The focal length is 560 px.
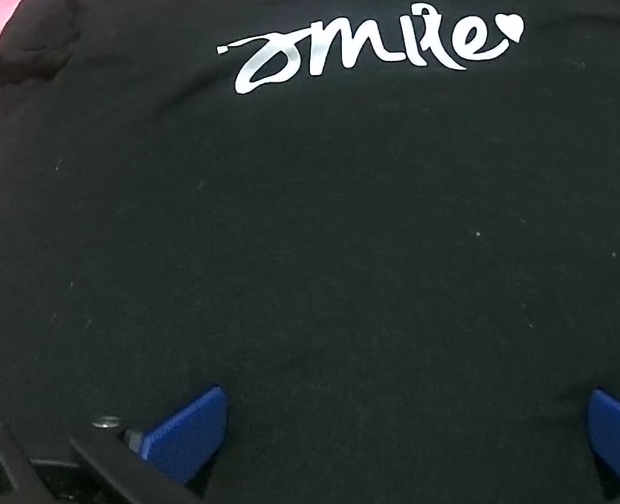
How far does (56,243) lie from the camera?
20.2 cm

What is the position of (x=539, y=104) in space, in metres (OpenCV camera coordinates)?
(0.103, -0.069, 0.230)

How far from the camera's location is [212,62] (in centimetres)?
28.7

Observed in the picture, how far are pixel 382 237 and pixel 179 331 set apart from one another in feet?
0.240

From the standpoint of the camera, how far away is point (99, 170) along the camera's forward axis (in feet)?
0.758

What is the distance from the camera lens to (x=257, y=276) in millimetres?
179

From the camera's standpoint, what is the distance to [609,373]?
0.450 feet

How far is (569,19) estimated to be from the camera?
11.33 inches

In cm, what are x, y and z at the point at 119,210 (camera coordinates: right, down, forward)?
(-7.6, -1.6, 21.0)

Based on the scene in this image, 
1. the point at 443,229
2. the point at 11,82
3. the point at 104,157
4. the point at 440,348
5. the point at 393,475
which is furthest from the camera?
the point at 11,82

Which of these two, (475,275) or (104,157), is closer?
(475,275)

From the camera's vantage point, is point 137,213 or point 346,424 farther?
point 137,213

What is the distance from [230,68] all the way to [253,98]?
0.037 meters

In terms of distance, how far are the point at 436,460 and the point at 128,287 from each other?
114 millimetres

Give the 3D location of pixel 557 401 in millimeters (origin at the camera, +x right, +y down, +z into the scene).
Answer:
(66, 41, 134)

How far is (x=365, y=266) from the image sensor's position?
0.578 feet

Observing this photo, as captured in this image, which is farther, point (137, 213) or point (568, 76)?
point (568, 76)

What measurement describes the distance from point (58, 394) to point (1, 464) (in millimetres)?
79

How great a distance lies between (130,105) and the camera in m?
0.267

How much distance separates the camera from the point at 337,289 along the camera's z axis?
0.171m

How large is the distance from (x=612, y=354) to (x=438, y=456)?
0.061 meters

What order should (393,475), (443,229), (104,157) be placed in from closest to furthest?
(393,475), (443,229), (104,157)

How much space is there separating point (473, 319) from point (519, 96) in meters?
0.131
